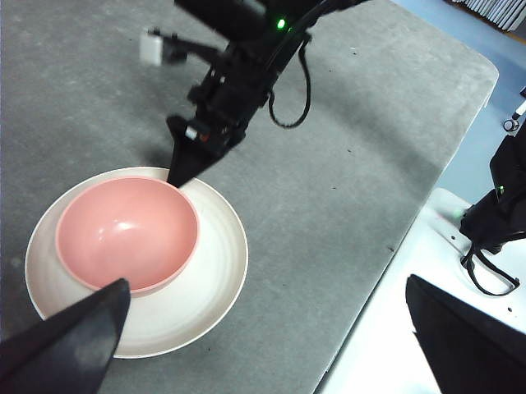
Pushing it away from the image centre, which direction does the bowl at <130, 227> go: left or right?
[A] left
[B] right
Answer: [A]
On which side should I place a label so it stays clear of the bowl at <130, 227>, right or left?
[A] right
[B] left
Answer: [A]
